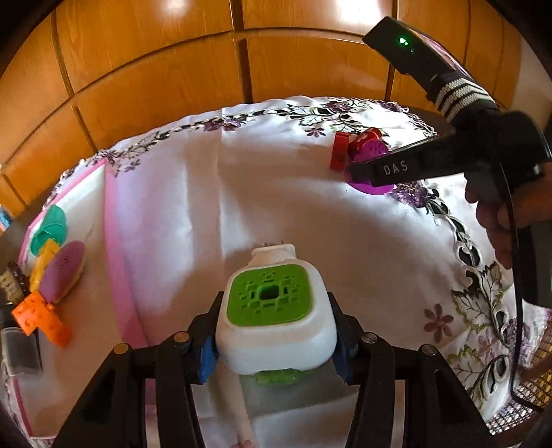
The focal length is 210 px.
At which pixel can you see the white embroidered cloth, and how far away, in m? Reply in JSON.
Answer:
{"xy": [193, 207], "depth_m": 0.179}

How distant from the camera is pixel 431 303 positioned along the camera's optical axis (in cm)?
11.6

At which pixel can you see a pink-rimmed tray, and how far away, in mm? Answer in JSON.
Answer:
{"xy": [114, 241], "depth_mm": 147}

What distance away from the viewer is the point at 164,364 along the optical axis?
5.8 cm

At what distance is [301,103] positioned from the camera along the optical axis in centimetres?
32.8

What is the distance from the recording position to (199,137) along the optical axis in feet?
0.87

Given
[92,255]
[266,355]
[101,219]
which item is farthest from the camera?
[101,219]

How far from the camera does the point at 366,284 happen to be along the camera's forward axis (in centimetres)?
13.1

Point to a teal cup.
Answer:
(50, 229)

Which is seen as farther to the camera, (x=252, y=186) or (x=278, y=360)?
(x=252, y=186)

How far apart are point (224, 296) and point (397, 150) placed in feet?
0.41

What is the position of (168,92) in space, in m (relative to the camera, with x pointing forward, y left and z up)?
(0.316, 0.217, 0.303)

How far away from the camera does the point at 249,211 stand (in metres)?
0.17

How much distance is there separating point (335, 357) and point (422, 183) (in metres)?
0.22

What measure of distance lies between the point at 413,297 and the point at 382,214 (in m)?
0.08

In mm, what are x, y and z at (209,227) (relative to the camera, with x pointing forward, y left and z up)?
(164, 51, 10)

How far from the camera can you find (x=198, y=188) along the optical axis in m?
0.20

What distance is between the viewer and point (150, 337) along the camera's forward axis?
10.9 centimetres

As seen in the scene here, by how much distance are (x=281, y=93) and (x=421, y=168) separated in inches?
16.70

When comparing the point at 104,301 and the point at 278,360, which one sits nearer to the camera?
the point at 278,360
